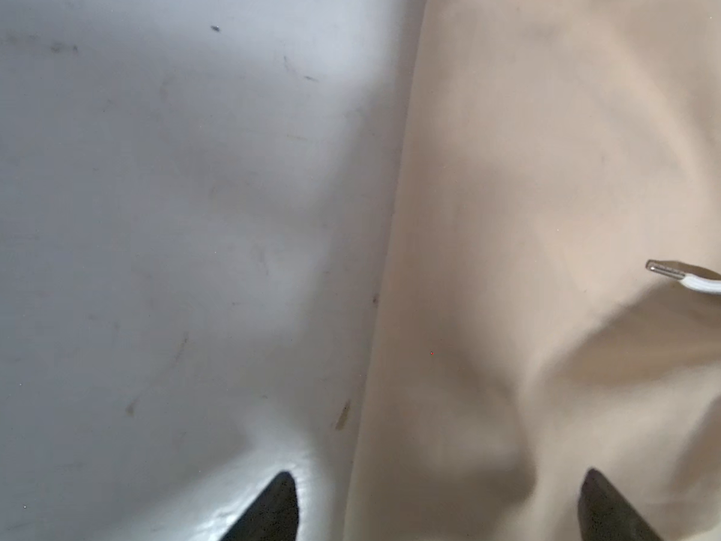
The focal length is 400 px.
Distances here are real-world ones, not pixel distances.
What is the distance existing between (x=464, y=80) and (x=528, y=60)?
0.82 inches

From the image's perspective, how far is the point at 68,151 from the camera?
9.9 centimetres

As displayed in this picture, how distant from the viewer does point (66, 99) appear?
0.320 feet

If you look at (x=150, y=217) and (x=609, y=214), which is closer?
(x=150, y=217)

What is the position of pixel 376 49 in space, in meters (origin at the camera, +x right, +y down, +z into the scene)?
(0.005, -0.058, 0.113)

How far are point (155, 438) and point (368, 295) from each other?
0.198 feet

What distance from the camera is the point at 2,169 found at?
96mm

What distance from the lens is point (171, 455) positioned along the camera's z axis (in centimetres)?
11.1

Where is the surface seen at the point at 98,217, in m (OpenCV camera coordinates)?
(-0.056, -0.011, 0.101)

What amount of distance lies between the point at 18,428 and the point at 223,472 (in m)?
0.042

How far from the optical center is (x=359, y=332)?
0.123m

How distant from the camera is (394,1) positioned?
11.3cm

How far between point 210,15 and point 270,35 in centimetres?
1.3

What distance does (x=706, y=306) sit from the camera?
0.140 meters

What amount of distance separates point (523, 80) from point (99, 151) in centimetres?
10.6

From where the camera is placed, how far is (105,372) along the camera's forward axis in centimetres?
10.5

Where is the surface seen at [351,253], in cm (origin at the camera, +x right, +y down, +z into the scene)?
(-0.1, -0.5, 11.9)

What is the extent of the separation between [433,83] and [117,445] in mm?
114

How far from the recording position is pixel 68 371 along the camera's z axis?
0.336 feet

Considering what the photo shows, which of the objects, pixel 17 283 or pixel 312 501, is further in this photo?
pixel 312 501
